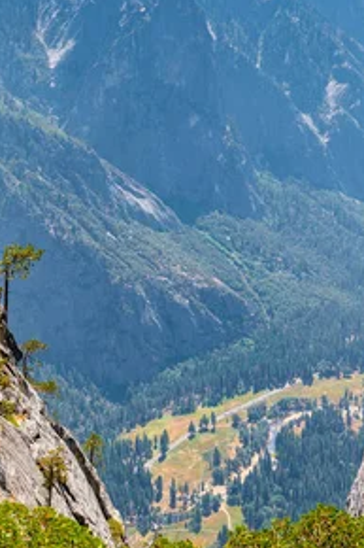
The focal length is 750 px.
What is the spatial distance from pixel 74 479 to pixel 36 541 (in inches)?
1826

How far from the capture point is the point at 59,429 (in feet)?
223

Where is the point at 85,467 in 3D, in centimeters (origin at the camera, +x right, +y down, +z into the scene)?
(-872, 1745, 7135)

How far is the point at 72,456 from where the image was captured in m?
66.1

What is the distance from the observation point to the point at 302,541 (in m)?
18.0

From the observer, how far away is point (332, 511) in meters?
19.6

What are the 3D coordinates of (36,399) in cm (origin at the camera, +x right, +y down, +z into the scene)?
(-1197, 1021, 6421)

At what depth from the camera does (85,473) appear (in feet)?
230

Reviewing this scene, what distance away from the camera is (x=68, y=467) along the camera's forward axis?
5784 centimetres

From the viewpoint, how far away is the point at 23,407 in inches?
2239

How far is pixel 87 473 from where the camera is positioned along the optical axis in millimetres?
70942

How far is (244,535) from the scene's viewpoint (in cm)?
1674

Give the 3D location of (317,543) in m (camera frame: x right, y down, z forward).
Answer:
(3.22, 6.27, 18.34)

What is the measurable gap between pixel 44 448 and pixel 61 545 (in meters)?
42.0
